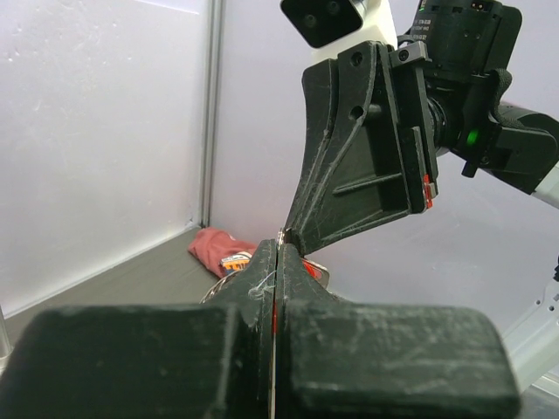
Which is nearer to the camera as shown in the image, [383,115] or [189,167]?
[383,115]

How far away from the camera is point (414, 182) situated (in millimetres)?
193

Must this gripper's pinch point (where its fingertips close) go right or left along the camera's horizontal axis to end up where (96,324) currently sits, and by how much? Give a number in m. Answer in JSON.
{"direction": "left", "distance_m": 0.016}

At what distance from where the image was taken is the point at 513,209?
644 mm

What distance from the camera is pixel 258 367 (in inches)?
2.19

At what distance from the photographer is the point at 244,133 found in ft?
2.985

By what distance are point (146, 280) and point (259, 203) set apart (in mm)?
354

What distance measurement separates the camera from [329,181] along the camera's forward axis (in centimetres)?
17.1

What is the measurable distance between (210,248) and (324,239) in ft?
2.463

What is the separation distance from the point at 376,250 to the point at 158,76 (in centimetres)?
64.6

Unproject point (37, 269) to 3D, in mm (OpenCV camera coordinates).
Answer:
(-488, 118, 683)

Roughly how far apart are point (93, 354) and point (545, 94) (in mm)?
752

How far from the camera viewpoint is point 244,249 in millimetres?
909

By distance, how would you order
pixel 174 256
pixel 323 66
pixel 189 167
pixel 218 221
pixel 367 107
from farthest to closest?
pixel 218 221, pixel 189 167, pixel 174 256, pixel 323 66, pixel 367 107

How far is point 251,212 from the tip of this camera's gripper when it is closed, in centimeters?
83.5

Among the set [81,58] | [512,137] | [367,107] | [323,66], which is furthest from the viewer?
[81,58]

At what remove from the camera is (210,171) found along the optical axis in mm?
1008

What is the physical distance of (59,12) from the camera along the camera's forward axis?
56.5 centimetres

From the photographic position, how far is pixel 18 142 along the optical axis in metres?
0.581

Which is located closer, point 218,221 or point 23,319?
point 23,319

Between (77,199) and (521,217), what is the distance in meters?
0.882

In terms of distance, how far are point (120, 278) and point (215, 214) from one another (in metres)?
0.353

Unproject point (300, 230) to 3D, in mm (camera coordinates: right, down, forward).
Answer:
(9, 9, 156)

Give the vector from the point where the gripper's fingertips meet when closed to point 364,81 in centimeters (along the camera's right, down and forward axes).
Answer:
(4.8, -8.6, 3.2)

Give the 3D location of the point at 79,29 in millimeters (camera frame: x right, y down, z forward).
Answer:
(-354, -322, 599)

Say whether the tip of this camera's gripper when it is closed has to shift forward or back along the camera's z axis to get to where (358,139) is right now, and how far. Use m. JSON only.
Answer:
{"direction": "forward", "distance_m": 0.040}

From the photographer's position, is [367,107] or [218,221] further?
[218,221]
